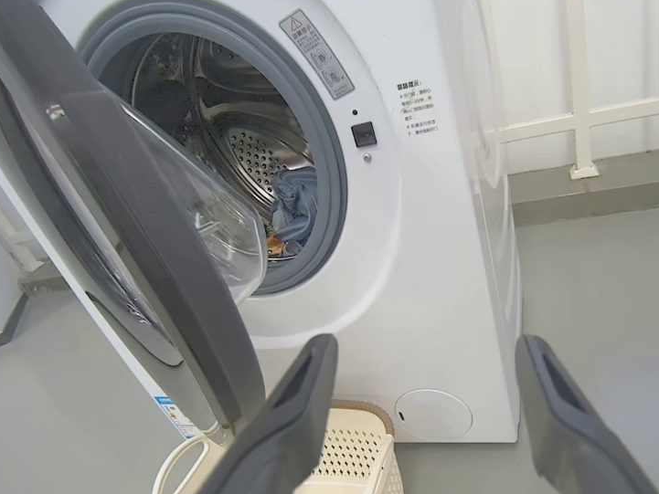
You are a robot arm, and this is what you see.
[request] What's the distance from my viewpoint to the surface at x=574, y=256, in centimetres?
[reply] approx. 92.5 centimetres
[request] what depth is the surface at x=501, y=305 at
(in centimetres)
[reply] approx. 49.1 centimetres
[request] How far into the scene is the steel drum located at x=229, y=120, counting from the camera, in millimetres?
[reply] approx. 817 millimetres
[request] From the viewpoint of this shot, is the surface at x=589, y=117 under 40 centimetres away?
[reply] no
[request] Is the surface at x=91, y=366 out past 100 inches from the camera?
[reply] no
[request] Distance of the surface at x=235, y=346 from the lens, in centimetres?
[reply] approx. 27.6 centimetres
